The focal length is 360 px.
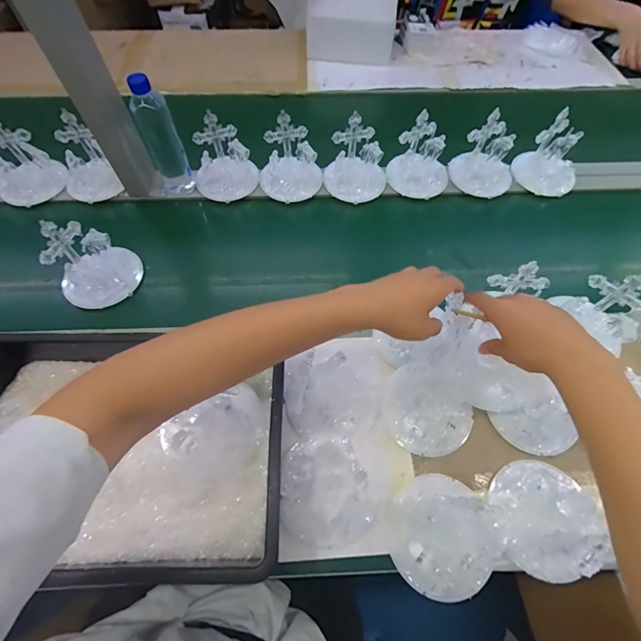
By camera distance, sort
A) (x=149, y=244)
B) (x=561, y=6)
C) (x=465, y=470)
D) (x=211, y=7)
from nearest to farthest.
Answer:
1. (x=465, y=470)
2. (x=149, y=244)
3. (x=561, y=6)
4. (x=211, y=7)

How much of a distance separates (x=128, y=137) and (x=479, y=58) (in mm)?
977

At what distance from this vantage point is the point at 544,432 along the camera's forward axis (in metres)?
0.494

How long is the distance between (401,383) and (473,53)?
1058mm

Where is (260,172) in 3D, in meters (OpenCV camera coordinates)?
(-0.128, -0.317, 0.757)

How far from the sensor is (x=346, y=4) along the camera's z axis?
0.900 metres

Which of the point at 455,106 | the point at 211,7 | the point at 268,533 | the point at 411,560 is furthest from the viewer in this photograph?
the point at 211,7

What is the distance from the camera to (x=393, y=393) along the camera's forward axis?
0.518 m

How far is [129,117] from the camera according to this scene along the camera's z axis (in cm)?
61.8

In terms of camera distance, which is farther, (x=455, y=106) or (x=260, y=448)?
(x=455, y=106)

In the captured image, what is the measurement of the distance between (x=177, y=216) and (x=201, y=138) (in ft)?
0.563

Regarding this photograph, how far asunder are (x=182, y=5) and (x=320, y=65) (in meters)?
1.684

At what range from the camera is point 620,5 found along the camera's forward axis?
38.84 inches

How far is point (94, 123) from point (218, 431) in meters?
0.582

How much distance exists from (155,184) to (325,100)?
20.13 inches

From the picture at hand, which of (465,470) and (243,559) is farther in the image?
(465,470)

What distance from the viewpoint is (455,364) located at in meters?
0.510

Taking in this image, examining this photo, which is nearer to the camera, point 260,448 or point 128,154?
point 260,448

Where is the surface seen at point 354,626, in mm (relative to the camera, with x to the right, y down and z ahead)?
(53, 483, 573)

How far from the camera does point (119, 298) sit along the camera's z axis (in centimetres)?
62.5

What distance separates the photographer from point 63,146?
2.315 feet

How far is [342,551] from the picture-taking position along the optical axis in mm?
439

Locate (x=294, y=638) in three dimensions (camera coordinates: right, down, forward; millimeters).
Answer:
(-32, 396, 454)
